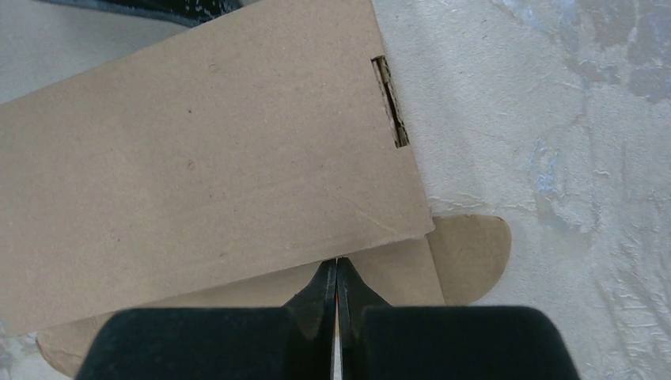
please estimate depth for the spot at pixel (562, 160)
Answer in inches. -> 6.0 inches or so.
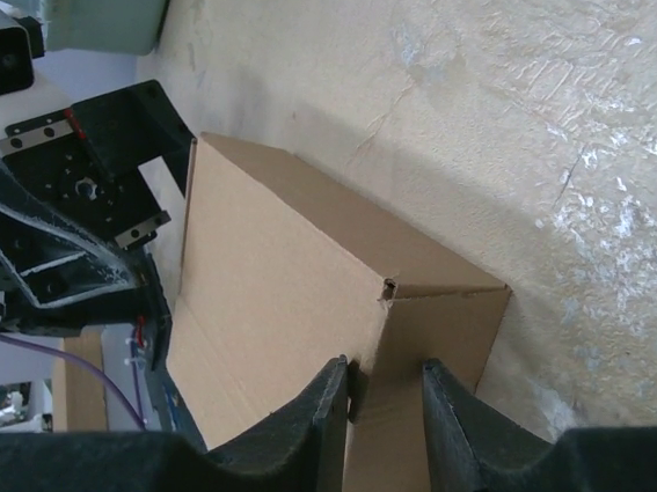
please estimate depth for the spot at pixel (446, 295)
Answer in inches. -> 5.6 inches or so.
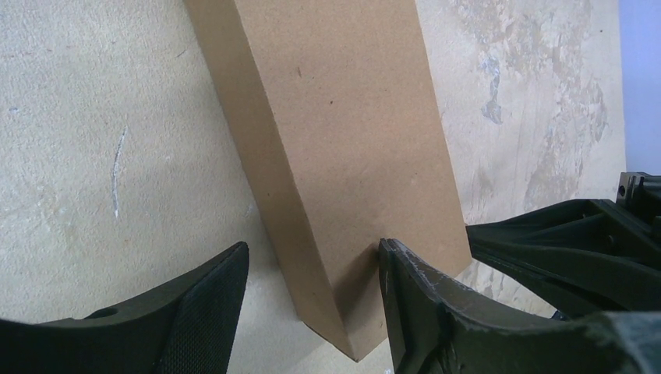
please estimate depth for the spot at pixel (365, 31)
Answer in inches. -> 5.6 inches or so.
